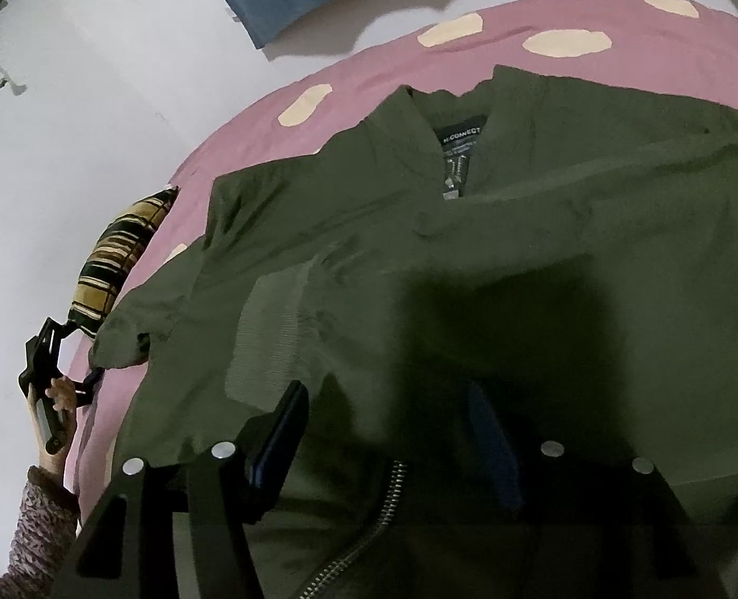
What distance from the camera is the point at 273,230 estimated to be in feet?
0.890

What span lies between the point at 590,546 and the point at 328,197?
262 mm

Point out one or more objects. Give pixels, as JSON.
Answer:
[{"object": "ribbed cuff", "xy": [268, 332]}, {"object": "jacket", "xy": [550, 258]}]

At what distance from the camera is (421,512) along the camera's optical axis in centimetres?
10.5

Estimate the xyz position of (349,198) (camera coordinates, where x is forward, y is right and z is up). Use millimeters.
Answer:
(242, -15, 77)

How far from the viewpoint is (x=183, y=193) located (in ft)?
2.016

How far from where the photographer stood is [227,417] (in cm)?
18.9

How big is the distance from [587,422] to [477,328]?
5.9 cm

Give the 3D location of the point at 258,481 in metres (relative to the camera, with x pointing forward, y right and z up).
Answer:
(0.068, -0.028, -0.044)

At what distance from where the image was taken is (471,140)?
21.5 cm

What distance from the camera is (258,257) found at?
26.3 centimetres

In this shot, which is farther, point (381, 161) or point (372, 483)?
point (381, 161)

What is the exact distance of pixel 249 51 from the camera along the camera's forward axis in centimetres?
67.3

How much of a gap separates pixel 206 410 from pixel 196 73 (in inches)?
40.79

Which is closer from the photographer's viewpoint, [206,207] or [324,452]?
[324,452]

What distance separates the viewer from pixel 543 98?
7.40 inches

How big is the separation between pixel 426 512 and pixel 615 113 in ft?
0.855
